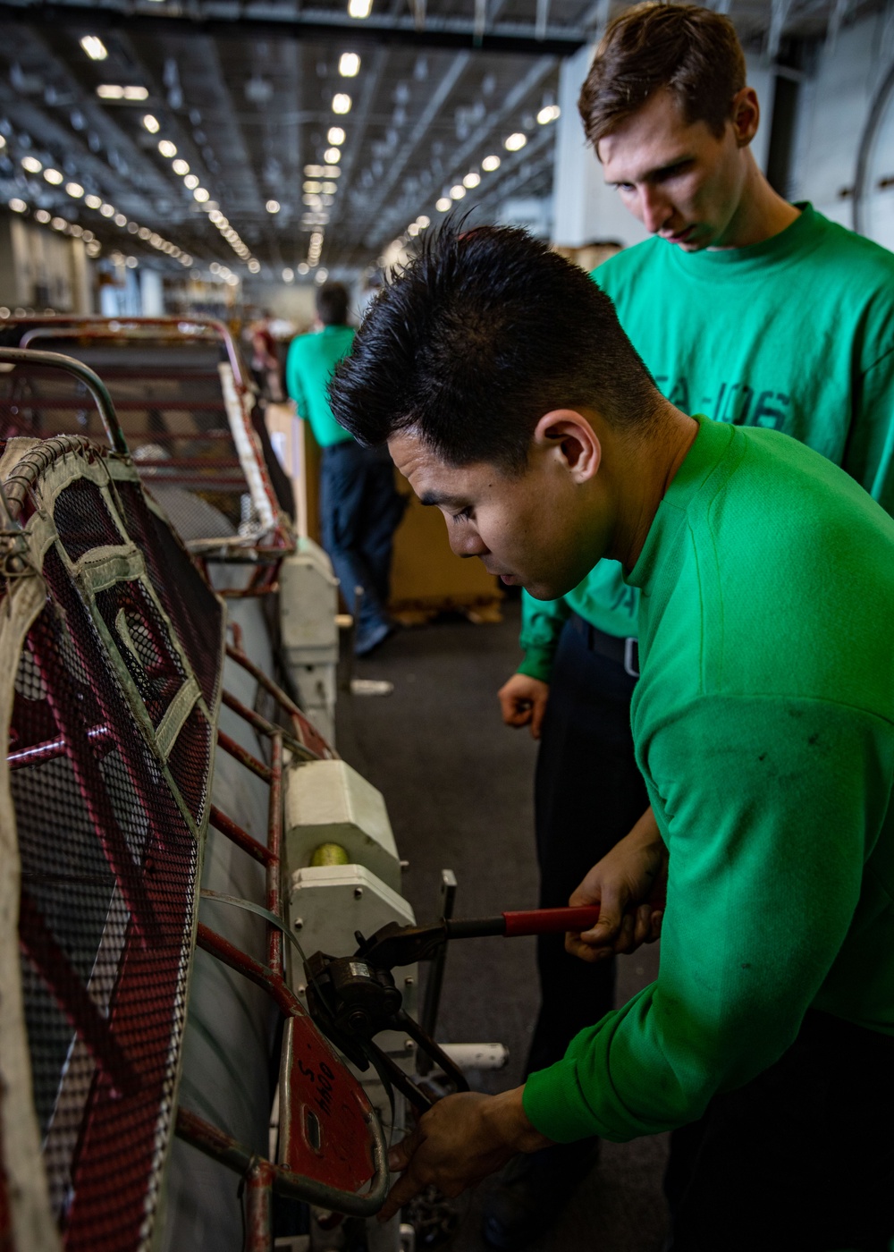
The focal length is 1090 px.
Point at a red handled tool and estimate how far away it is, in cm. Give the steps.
Location: (380, 998)
Edge pixels: (319, 1028), (594, 905)
Size in the image = √((594 − 319)² + (1028 − 905)²) = 301 px
Real size ≈ 38.8 cm
Distance from the camera = focal length × real size ÷ size in the image = 1090 × 38.8 ÷ 301 = 140.5 cm
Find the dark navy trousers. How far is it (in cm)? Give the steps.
Location: (580, 824)
Edge pixels: (561, 1057), (584, 625)
Size in the image = √((584 − 561)² + (1057 − 625)²) = 433 px
Real size ≈ 79.9 cm
Distance from the camera = focal length × real size ÷ size in the image = 1090 × 79.9 ÷ 433 = 201.1 cm
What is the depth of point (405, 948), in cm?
144.6
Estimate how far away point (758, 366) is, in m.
1.795
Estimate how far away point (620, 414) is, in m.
1.263
